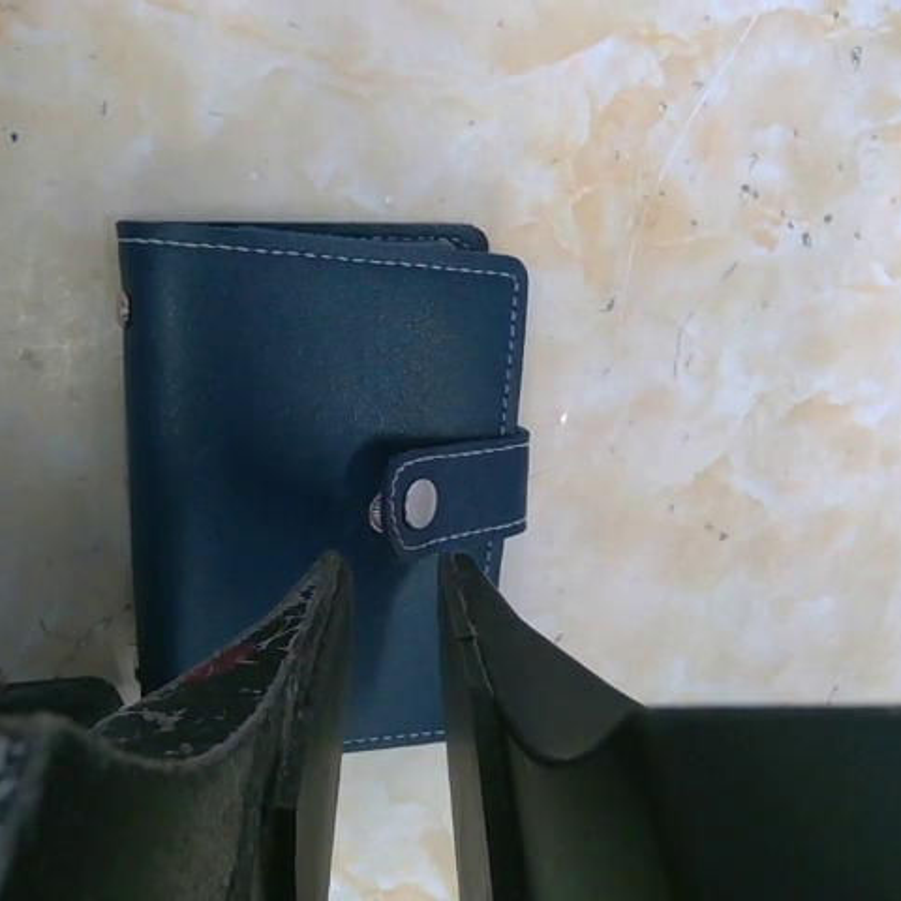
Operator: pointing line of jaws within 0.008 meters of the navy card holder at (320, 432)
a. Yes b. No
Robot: b.
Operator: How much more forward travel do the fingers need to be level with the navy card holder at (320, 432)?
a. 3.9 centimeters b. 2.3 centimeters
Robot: b.
